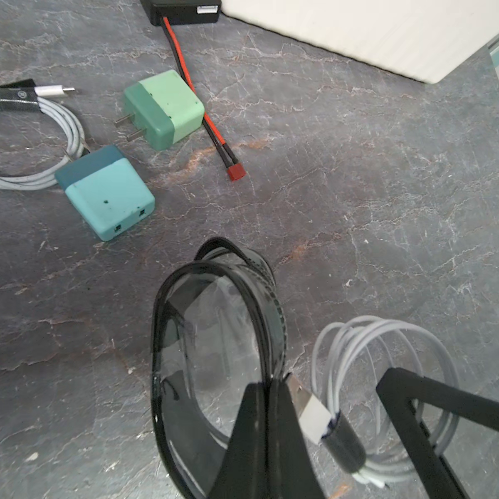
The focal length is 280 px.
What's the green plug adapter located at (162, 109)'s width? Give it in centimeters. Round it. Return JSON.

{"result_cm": 5}

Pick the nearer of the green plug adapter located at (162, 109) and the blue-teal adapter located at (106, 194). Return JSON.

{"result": "blue-teal adapter"}

